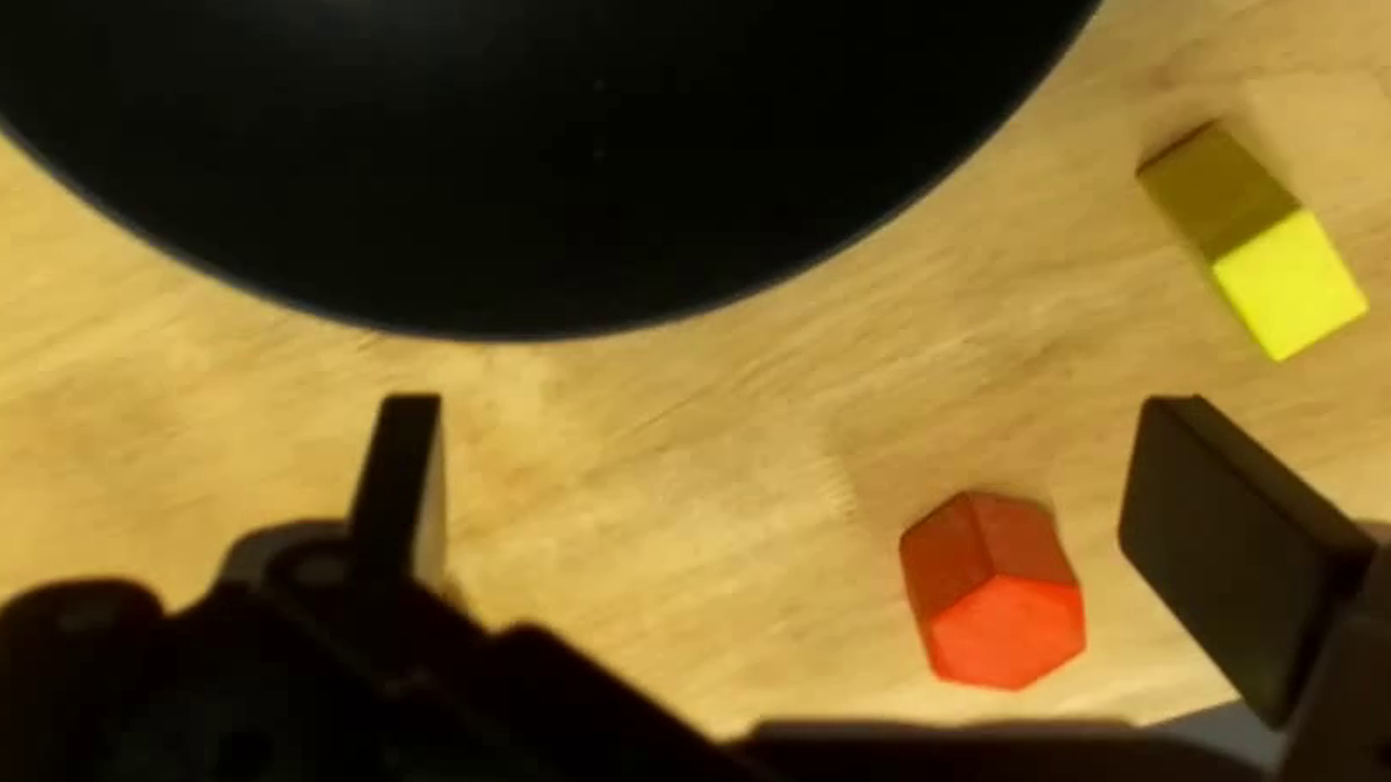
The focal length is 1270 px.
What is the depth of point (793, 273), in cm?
18.6
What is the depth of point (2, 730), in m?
0.092
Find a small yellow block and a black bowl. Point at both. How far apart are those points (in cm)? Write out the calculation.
Small yellow block: pixel (1263, 245), depth ~ 22.2 cm
Black bowl: pixel (500, 11), depth ~ 22.4 cm
Offset across the image ~ 13.9 cm
Depth offset = 22.4 - 22.2 = 0.2 cm
Distance = sqrt(offset across the image**2 + depth offset**2) = sqrt(13.9**2 + 0.2**2) = 13.9 cm
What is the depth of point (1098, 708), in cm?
34.5
